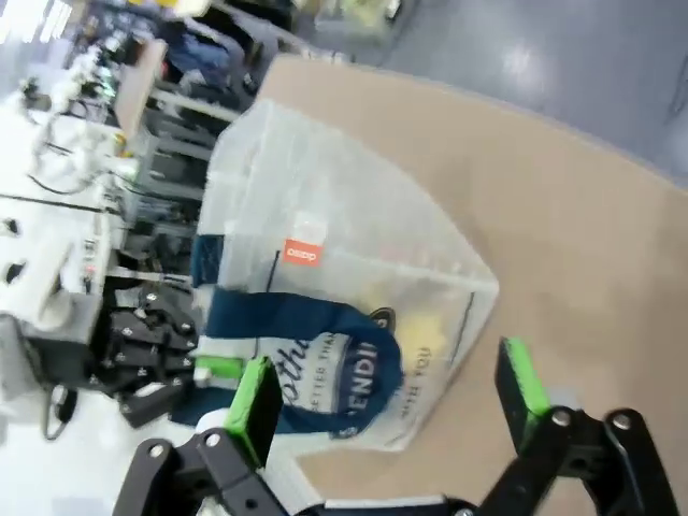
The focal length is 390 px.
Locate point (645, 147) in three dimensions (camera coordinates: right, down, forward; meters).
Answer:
(0.986, -0.394, 0.993)

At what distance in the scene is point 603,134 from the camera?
110.4 centimetres

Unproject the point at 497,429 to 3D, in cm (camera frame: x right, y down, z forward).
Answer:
(15.2, 16.8, 35.9)

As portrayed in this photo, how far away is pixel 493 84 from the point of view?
4.742ft

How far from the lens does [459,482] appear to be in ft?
1.211

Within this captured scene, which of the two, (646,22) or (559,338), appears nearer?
(559,338)

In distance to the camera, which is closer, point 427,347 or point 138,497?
point 138,497

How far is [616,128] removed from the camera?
1074 millimetres

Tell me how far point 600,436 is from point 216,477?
0.333 feet

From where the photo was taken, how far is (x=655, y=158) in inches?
38.00

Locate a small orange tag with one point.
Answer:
[302, 255]

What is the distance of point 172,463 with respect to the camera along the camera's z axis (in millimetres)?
89

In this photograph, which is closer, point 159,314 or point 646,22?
point 159,314

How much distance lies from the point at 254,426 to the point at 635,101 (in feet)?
5.005

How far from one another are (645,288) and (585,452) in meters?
0.297

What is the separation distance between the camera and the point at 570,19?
1.220 metres

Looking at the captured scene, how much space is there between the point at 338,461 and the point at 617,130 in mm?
1332

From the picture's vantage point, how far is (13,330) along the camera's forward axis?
0.219 meters
